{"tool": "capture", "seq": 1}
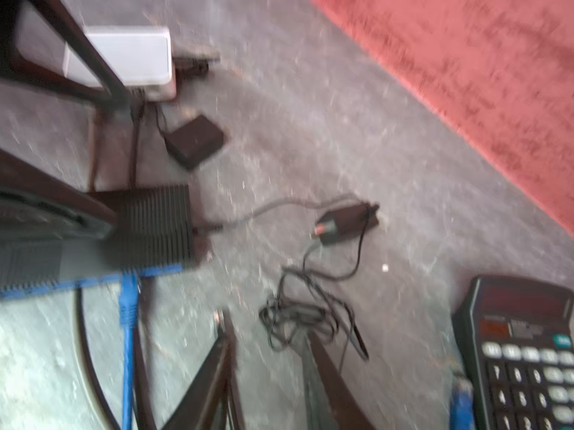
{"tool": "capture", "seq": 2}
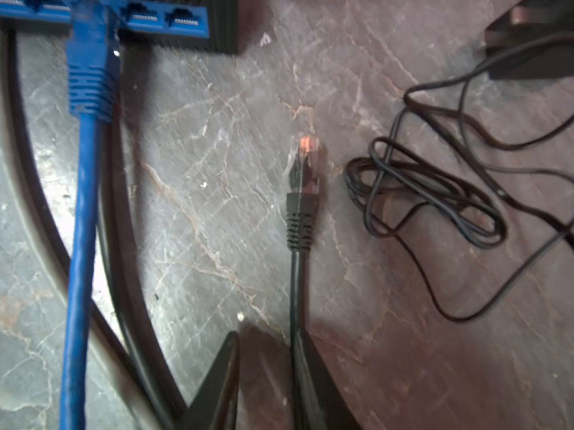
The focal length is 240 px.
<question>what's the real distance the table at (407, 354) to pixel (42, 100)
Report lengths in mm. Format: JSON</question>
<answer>{"answer_mm": 184}</answer>
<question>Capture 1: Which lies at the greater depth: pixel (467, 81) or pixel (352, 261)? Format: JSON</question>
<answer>{"answer": "pixel (467, 81)"}</answer>
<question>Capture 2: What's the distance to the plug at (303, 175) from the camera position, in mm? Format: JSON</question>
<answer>{"answer_mm": 100}</answer>
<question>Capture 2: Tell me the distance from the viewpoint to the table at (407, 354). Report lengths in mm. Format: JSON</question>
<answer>{"answer_mm": 117}</answer>
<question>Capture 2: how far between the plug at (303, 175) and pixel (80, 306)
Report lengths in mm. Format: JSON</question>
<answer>{"answer_mm": 89}</answer>
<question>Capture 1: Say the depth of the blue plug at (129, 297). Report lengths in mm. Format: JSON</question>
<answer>{"answer_mm": 165}</answer>
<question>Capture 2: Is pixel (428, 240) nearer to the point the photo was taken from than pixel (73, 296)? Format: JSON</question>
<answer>{"answer": false}</answer>
